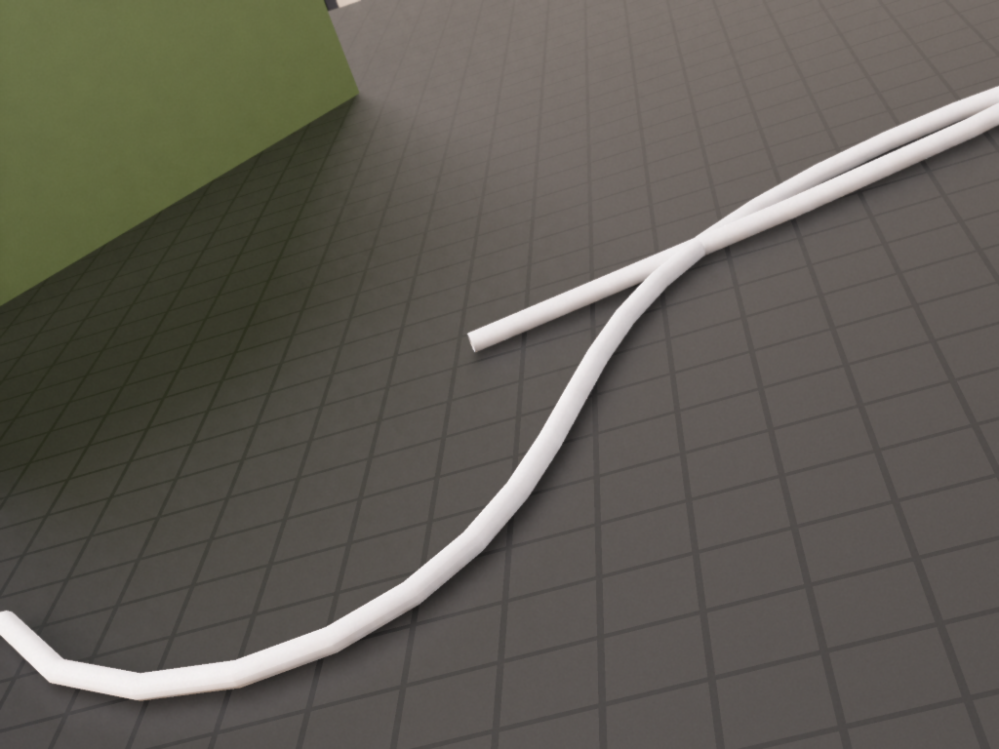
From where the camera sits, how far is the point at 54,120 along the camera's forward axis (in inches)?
16.41

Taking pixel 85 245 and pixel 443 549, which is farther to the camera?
pixel 85 245

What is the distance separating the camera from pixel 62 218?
42.1 cm

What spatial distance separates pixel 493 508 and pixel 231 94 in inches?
10.80

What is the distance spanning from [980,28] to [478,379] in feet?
0.515

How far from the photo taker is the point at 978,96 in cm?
29.4

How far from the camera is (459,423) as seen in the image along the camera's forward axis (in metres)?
0.252

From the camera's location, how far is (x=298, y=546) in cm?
23.3

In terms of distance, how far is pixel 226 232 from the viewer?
0.399 meters

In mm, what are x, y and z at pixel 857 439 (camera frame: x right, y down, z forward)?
(49, 9, 207)

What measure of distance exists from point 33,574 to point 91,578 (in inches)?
0.58

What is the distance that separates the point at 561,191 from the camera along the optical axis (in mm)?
338

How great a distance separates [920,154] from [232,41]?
24.2cm

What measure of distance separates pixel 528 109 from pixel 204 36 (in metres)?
0.108

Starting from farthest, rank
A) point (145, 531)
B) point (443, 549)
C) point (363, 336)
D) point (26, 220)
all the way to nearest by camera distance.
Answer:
point (26, 220), point (363, 336), point (145, 531), point (443, 549)

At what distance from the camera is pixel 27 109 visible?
0.411m

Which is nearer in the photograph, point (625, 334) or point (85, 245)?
point (625, 334)

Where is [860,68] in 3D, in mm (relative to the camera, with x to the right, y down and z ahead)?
(82, -70, 344)

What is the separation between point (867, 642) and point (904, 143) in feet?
0.497

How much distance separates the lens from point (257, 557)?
0.234 meters

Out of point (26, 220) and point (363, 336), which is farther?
point (26, 220)

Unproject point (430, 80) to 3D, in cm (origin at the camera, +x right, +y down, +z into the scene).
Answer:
(-2.2, -9.2, 47.3)

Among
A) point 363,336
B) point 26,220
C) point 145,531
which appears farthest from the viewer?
point 26,220
